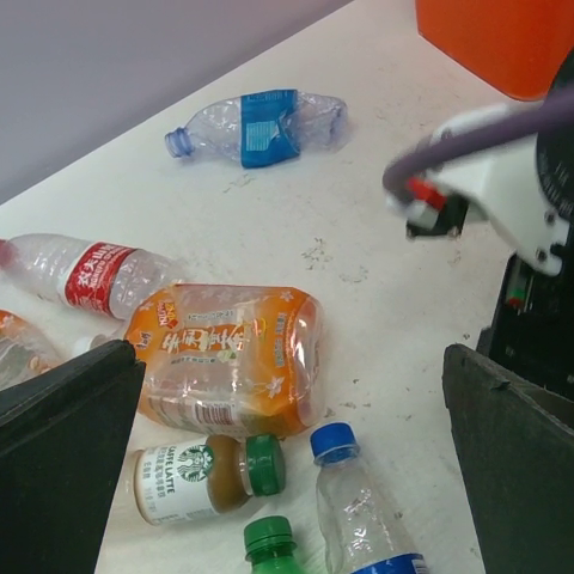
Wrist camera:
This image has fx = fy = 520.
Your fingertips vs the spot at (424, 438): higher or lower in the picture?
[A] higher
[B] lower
A
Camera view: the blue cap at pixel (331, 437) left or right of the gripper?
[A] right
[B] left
A
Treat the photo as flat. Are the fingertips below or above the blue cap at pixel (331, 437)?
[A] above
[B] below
A
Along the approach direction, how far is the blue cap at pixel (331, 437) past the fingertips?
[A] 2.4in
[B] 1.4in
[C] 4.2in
A
